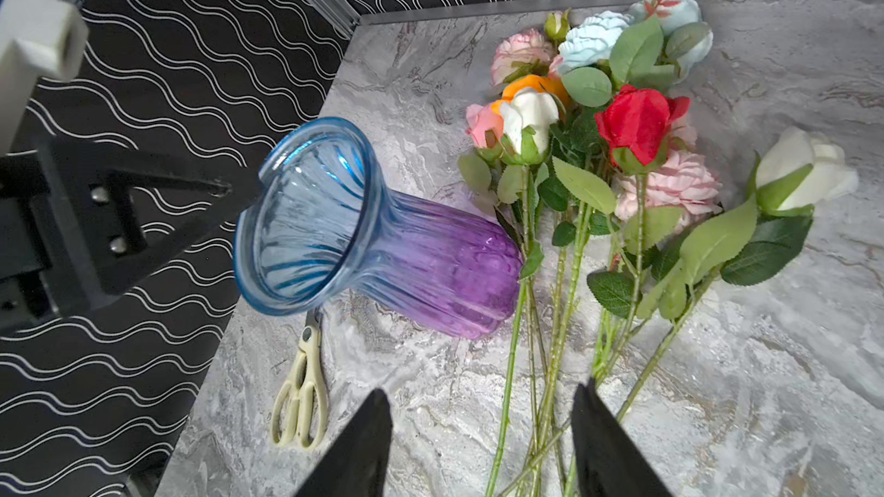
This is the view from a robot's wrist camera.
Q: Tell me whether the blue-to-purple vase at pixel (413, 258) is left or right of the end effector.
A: left
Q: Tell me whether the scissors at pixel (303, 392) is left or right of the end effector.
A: left
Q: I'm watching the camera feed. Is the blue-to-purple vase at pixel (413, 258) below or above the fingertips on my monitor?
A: above
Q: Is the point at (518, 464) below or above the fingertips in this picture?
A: below
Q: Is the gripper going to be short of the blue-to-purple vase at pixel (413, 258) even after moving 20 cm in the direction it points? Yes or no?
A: no
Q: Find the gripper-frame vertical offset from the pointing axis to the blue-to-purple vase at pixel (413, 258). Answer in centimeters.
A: down 4.7 cm
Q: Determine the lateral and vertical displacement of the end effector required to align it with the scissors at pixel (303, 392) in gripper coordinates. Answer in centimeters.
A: left 19.4 cm, then down 27.9 cm
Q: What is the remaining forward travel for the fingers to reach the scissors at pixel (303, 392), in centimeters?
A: 21.8 cm
